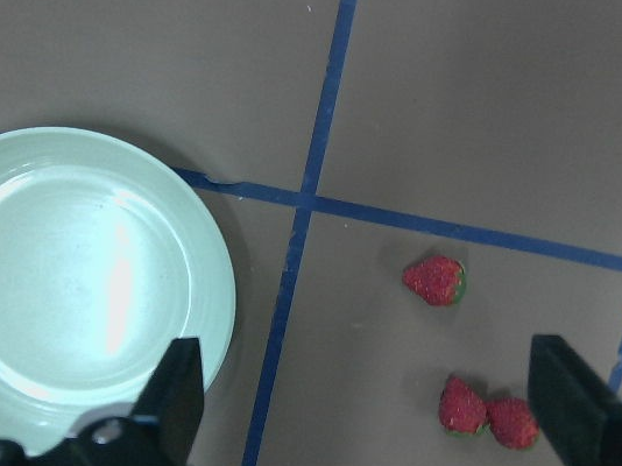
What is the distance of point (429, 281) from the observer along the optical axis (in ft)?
1.094

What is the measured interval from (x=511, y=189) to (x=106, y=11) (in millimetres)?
269

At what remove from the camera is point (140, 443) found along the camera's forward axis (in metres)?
0.099

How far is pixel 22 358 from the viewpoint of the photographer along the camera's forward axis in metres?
0.345

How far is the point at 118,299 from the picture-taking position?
0.342m

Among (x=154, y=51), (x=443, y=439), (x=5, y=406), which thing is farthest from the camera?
(x=443, y=439)

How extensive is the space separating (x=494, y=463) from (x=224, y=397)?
0.197m

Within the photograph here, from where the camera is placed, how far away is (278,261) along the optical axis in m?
0.349

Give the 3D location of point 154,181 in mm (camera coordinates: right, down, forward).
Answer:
(-91, -30, 319)

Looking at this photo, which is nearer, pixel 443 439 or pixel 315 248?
pixel 315 248

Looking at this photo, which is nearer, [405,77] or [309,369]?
[405,77]

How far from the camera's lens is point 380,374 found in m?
0.369

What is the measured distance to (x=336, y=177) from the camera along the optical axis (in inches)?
13.38

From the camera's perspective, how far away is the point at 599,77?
0.335 meters

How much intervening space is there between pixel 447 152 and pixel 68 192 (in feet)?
0.762

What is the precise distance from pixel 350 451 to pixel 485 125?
237 millimetres

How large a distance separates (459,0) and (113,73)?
0.691 feet

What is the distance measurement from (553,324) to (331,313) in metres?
0.153

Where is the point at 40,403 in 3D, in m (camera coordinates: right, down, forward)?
(-0.170, 0.107, 0.348)

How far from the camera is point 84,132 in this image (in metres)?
0.301

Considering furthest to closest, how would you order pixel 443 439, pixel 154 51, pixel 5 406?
pixel 443 439
pixel 5 406
pixel 154 51

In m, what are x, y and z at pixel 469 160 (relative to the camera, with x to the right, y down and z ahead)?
(0.101, -0.046, 0.342)
